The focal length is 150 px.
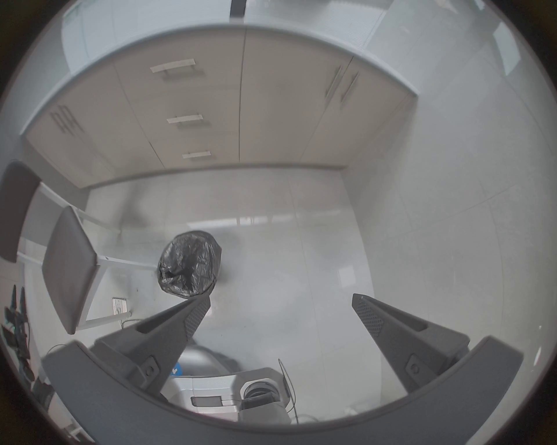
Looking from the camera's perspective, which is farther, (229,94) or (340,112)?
(340,112)

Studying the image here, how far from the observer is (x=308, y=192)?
1.019 m

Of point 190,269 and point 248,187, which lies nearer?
point 190,269

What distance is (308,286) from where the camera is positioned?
0.816 meters

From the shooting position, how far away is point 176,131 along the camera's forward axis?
21.29 inches

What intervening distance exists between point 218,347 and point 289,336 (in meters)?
0.385

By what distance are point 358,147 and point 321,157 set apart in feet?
0.845

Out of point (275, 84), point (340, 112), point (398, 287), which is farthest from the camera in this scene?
point (398, 287)

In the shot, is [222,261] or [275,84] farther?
[222,261]

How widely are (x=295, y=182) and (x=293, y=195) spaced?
0.104 meters

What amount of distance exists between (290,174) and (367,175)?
0.526 metres

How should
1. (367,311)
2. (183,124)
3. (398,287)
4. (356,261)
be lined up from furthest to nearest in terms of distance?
(356,261) → (398,287) → (183,124) → (367,311)

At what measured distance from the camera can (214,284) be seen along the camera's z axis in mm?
512

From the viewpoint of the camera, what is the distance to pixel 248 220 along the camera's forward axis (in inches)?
34.27

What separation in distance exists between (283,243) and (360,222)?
1.924 ft

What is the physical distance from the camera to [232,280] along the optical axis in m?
0.748

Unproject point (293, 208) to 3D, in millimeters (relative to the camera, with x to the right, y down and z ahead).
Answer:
(97, -93, 955)

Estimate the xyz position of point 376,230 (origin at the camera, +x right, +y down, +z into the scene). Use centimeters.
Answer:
(63.3, 4.6, 86.1)

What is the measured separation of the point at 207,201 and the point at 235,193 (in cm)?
17.9

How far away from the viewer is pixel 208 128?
0.582 metres

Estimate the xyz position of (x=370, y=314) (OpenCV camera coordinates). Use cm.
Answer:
(5.0, 5.0, 6.7)

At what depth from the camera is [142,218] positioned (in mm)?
730

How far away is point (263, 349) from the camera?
65.0 centimetres
